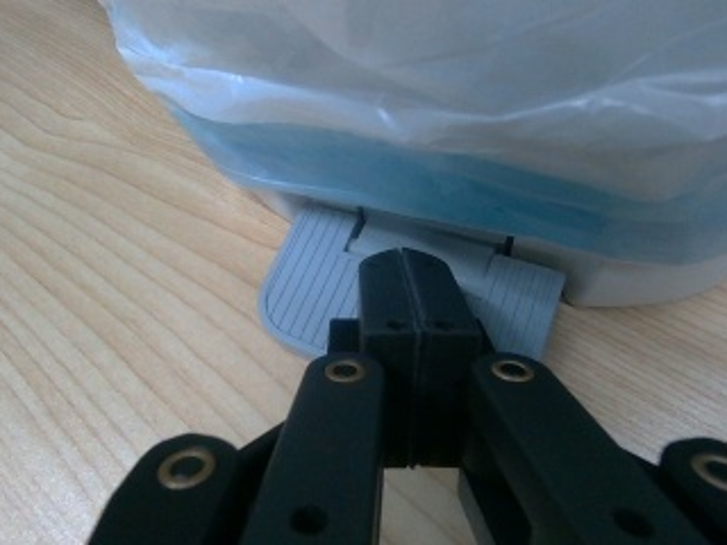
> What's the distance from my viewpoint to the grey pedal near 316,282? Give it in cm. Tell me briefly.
It's roughly 12.1cm from the lens.
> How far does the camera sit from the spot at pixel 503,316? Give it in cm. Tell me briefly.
Approximately 9.4cm.
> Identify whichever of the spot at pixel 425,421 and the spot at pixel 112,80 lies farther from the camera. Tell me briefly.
My answer is the spot at pixel 112,80.
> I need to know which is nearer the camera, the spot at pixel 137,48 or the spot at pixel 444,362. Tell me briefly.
It looks like the spot at pixel 444,362 is nearer.
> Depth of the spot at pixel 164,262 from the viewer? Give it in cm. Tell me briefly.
Depth: 14.7cm.
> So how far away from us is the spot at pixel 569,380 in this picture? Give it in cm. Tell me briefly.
That's 11.4cm.
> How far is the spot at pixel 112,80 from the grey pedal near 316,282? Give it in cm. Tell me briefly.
I get 15.1cm.
